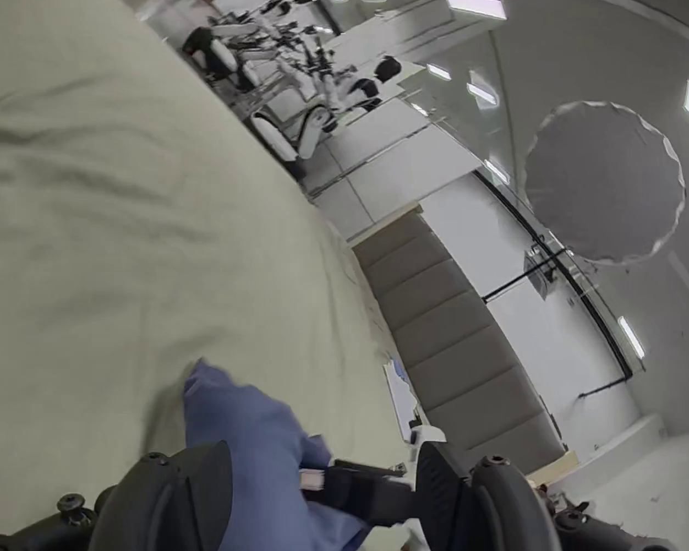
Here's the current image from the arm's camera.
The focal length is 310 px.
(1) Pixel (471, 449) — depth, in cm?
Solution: 78.2 cm from the camera.
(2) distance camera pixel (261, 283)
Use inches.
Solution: Around 16.5 in.
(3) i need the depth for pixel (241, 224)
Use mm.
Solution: Approximately 468 mm.
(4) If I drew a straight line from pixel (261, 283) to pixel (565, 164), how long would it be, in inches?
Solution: It's about 61.5 in.
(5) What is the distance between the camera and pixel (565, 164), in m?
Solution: Around 1.241 m.
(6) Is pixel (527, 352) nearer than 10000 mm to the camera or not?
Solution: Yes.
